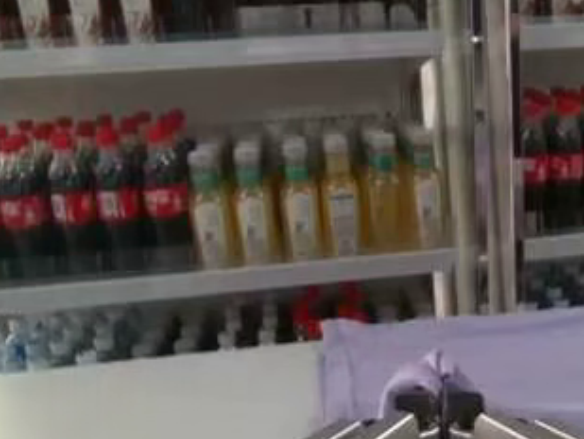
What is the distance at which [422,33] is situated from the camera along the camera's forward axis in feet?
3.247

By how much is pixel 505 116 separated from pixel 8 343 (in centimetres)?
99.0

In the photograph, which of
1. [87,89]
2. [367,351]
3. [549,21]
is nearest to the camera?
[367,351]

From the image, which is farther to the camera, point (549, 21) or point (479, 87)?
point (549, 21)

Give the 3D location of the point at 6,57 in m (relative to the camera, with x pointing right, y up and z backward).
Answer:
(-0.414, 0.238, -1.016)

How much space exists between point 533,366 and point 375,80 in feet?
3.244

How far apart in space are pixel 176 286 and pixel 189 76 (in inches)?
19.45

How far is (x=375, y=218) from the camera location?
1.057 metres

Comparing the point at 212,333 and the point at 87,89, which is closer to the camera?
the point at 212,333

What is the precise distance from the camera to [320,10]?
3.326ft

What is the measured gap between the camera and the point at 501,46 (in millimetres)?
878

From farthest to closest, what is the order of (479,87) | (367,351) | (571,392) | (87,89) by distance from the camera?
(87,89) > (479,87) > (367,351) > (571,392)

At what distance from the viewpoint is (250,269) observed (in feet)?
3.416

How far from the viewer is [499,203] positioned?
3.001 feet

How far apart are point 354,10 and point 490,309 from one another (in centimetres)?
53.1

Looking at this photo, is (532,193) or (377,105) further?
(377,105)

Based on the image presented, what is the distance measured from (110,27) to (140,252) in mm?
353

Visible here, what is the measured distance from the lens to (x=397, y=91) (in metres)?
1.358

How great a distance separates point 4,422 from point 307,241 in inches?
25.40

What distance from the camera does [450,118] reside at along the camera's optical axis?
3.329 feet

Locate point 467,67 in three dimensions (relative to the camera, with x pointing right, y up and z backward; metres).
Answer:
(0.281, 0.243, -0.967)

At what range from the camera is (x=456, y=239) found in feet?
3.391

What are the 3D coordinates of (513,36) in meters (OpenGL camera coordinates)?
(0.327, 0.272, -0.889)
